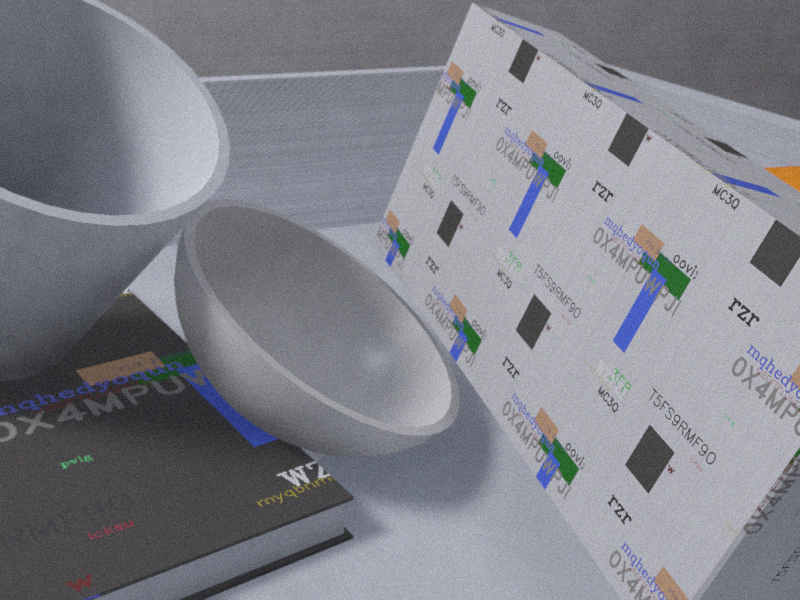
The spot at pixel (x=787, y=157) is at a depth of 35.6 cm.
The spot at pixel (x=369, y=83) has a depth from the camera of 43.1 cm.
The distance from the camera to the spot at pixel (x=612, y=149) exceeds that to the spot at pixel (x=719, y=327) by 3.3 cm.
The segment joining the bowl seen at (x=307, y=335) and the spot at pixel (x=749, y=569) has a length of 15.4 cm.
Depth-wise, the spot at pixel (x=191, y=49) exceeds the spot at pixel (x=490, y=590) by 50.8 cm.
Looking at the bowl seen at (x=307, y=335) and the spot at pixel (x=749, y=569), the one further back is the bowl seen at (x=307, y=335).
